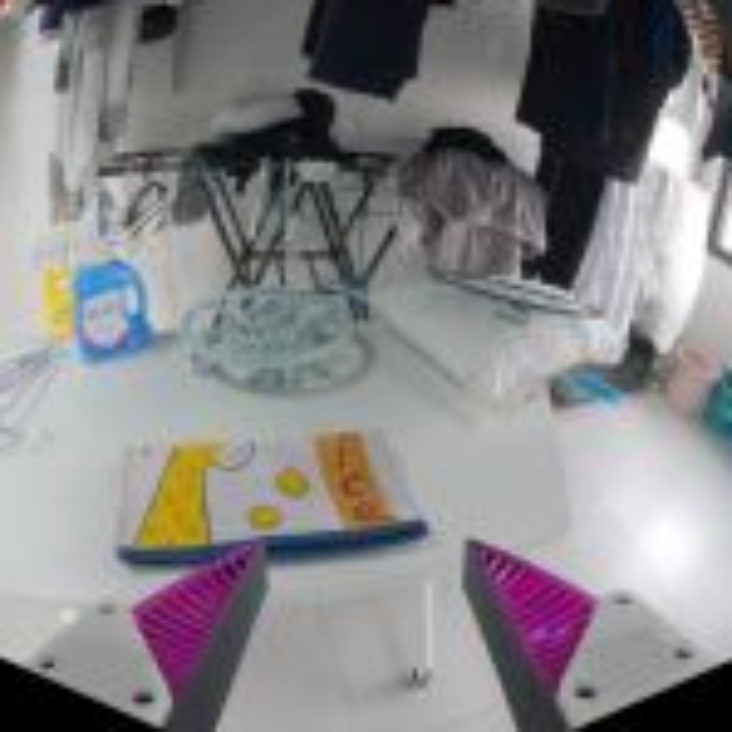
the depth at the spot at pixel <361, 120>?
Close to 164.1 cm.
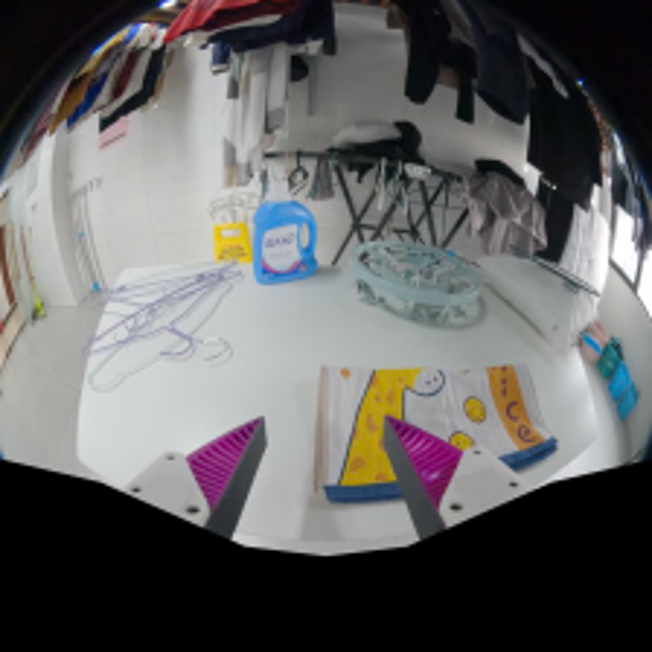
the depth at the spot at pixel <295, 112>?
Close to 109.4 cm.
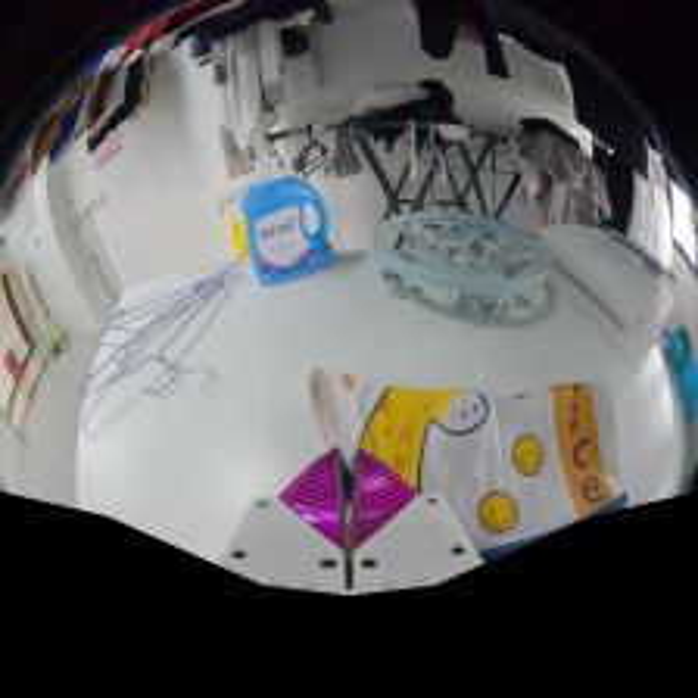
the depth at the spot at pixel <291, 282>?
Close to 48.3 cm.
